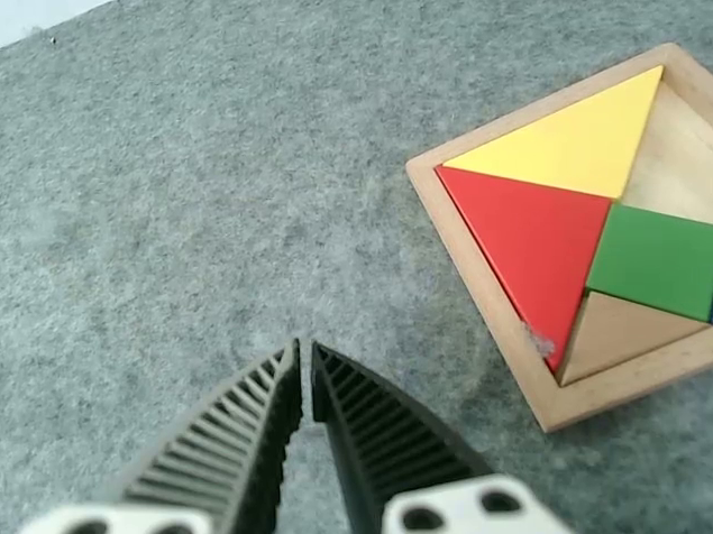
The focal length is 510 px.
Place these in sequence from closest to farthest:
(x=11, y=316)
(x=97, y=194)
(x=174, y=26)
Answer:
(x=11, y=316)
(x=97, y=194)
(x=174, y=26)

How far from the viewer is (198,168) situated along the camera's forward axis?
0.883ft

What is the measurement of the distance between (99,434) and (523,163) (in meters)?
0.205

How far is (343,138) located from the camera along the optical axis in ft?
0.818

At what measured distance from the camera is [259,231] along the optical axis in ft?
0.773

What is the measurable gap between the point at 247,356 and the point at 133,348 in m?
0.058

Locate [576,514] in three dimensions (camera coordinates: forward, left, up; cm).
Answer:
(14.9, -6.4, -7.2)

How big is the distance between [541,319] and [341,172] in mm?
116

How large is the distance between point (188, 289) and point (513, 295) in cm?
14.3

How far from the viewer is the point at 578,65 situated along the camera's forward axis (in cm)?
23.0

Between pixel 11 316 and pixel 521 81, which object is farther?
pixel 11 316

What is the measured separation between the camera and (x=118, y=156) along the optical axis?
0.968ft

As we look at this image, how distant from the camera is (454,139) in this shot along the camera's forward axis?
9.05 inches

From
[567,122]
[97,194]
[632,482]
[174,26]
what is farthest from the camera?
[174,26]

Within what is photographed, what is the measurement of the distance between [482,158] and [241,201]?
11.6 centimetres

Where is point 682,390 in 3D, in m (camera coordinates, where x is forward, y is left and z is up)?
(0.156, -0.100, -0.038)

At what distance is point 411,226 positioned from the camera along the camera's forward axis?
8.36 inches

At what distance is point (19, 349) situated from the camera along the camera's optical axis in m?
0.244

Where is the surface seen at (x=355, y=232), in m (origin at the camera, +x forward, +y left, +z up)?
(0.219, 0.000, 0.015)

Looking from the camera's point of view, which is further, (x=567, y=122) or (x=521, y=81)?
(x=521, y=81)

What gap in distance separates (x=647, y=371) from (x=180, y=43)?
326 mm

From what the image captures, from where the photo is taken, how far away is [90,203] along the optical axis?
0.926ft

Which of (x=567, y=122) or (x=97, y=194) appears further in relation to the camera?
(x=97, y=194)
